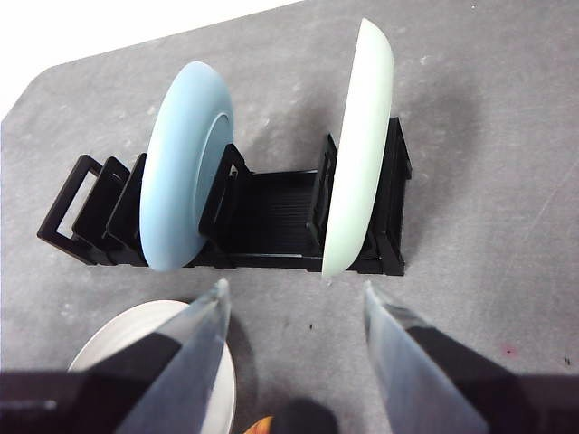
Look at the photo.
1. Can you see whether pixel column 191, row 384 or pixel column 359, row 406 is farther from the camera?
pixel column 359, row 406
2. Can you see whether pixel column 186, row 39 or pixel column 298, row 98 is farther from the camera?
pixel column 186, row 39
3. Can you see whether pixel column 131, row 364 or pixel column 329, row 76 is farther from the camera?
pixel column 329, row 76
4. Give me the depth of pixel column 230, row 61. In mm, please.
649
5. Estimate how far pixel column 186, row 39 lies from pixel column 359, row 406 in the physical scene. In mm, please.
675
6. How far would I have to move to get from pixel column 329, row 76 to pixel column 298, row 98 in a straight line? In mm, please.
51
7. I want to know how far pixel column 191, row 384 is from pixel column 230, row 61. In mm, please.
628
